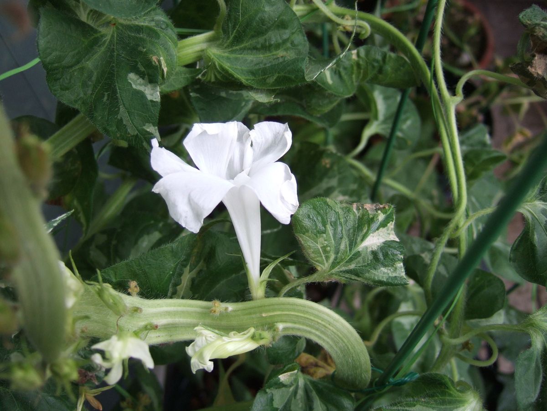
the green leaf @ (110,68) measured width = 5.6 centimeters.
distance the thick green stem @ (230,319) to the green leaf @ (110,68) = 10.8 centimeters.
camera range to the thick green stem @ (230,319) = 22.4 centimeters.
